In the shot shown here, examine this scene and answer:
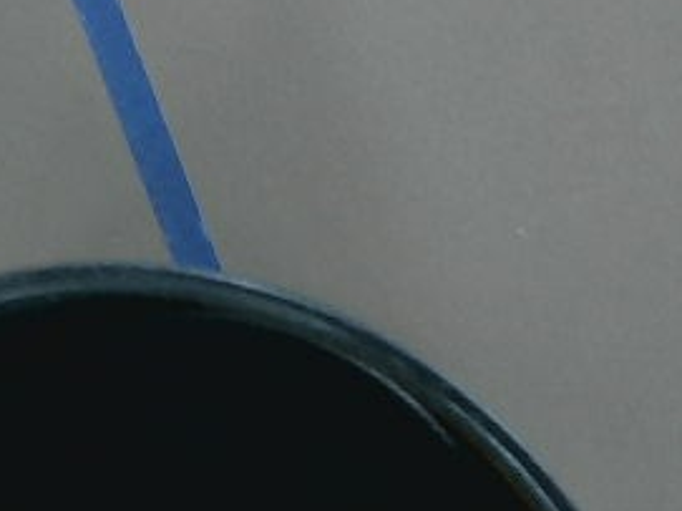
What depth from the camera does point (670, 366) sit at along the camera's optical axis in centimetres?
26.4

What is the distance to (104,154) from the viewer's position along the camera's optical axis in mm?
265

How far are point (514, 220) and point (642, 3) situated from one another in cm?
5.5

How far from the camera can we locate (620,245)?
0.264 meters

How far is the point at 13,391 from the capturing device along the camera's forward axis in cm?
25.2

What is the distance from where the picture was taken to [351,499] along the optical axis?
253 millimetres

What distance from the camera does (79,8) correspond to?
26.5 cm

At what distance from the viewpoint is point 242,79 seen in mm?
265

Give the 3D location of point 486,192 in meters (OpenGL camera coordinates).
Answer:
(0.032, 0.014, -0.264)

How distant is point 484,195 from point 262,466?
0.078 metres

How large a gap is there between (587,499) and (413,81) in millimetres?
100

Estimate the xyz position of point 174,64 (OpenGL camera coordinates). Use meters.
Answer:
(-0.038, 0.044, -0.265)

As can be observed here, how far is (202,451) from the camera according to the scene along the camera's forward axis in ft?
0.826

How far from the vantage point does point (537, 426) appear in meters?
0.265

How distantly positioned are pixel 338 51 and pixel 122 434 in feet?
0.323

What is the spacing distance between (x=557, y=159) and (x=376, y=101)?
0.042 meters

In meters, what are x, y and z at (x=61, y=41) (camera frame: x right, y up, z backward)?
(-0.065, 0.050, -0.265)

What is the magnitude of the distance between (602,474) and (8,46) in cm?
16.6
